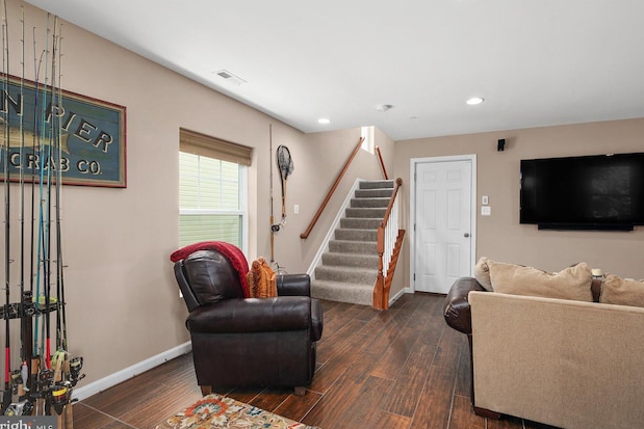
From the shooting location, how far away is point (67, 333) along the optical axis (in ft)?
6.56

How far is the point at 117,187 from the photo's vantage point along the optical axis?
88.7 inches

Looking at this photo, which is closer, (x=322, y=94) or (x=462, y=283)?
(x=462, y=283)

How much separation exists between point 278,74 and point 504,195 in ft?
11.2

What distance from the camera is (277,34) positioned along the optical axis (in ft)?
6.91

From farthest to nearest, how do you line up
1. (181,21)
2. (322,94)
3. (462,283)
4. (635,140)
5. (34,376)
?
(635,140) → (322,94) → (462,283) → (181,21) → (34,376)

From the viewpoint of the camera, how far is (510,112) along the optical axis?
3684 millimetres

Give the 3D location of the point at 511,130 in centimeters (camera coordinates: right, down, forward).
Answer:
(248, -110, 445)

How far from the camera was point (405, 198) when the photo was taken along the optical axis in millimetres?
5067

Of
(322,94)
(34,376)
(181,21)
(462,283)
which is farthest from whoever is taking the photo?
(322,94)

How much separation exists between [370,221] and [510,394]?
3.63 m

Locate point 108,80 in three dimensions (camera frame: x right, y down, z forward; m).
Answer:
(-1.41, -0.89, 2.22)

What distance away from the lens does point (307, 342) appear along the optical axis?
6.77 feet

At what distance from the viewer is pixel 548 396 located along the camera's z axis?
1.74 metres

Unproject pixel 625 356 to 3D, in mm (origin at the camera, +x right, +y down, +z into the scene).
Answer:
(1424, 669, 1589)

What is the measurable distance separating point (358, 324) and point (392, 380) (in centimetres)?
116

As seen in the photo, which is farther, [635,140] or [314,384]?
[635,140]

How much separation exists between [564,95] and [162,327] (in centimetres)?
403

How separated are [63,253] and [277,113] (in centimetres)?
240

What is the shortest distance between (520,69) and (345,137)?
3463 millimetres

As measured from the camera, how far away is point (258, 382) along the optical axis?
2066mm

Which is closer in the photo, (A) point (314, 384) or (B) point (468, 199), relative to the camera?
(A) point (314, 384)

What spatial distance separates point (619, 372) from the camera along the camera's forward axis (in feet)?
5.26
